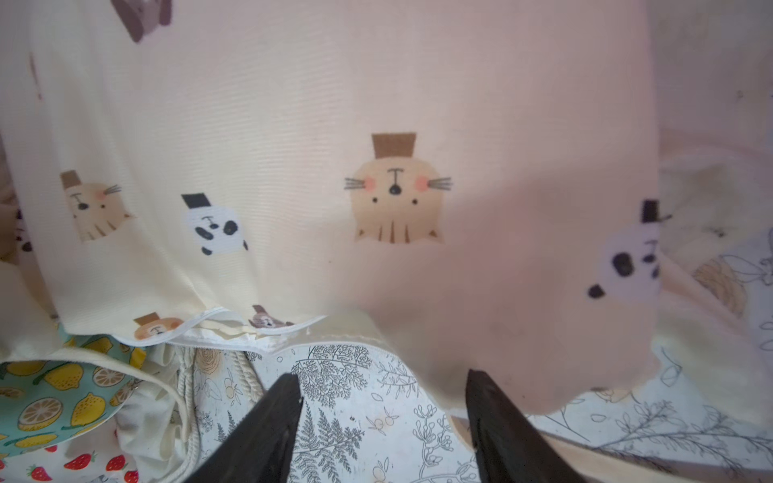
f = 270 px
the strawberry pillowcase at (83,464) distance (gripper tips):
0.350 m
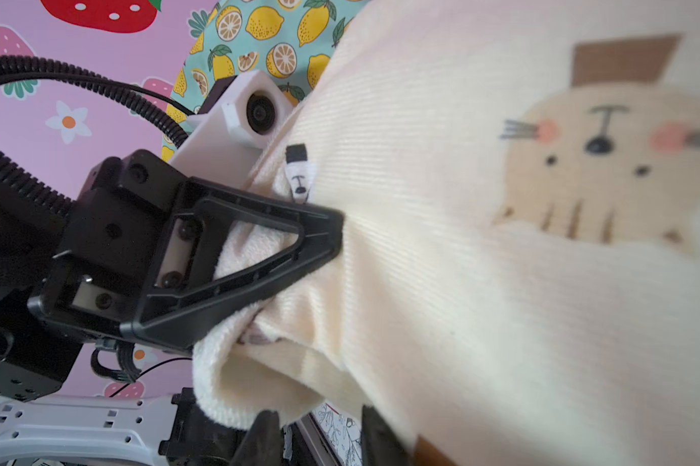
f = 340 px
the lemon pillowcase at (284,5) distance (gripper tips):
0.261 m
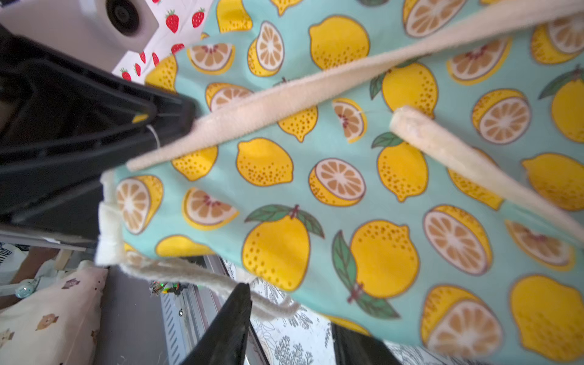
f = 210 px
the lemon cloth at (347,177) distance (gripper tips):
0.058 m
